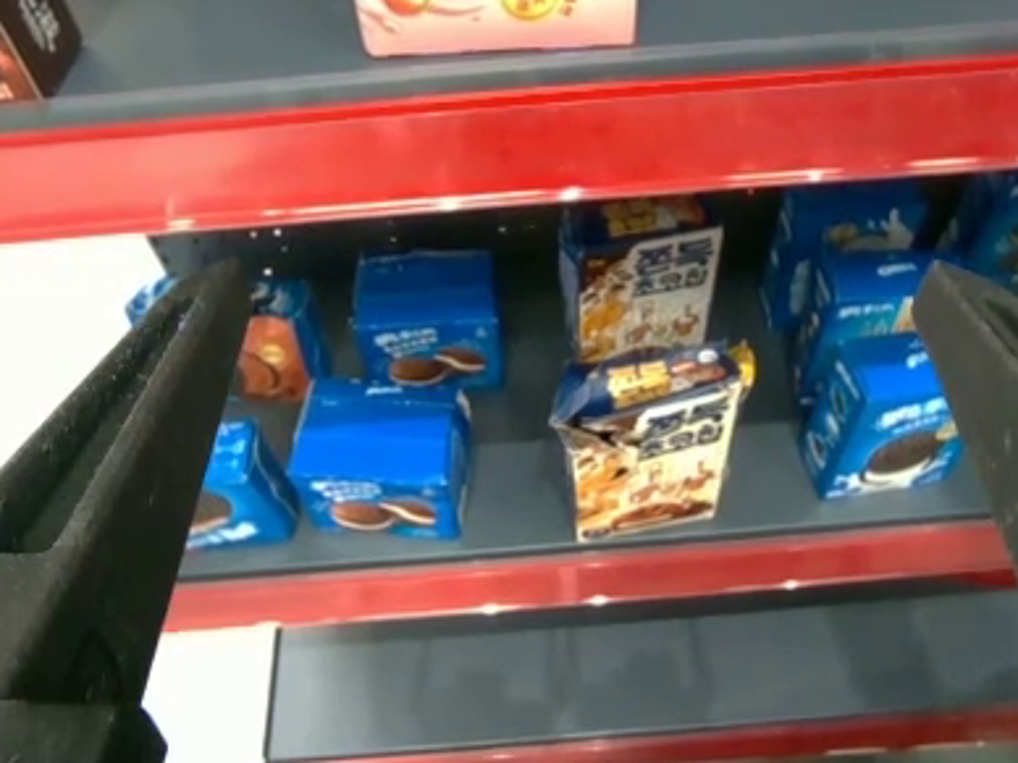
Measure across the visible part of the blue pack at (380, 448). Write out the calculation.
Actual size ≈ 10.3 cm
Endpoints: (374, 530), (386, 386)
Size in pixels = sqrt((386 - 374)^2 + (530 - 386)^2) = 144 px
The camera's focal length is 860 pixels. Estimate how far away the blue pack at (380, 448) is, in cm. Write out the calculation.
Depth = focal length * actual size / size in pixels = 860 * 10.3 / 144 = 61.5 cm
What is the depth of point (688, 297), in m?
0.628
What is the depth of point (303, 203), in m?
0.300
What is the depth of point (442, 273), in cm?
65.1
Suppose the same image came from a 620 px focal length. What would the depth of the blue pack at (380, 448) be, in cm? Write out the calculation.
Depth = focal length * actual size / size in pixels = 620 * 10.3 / 144 = 44.3 cm
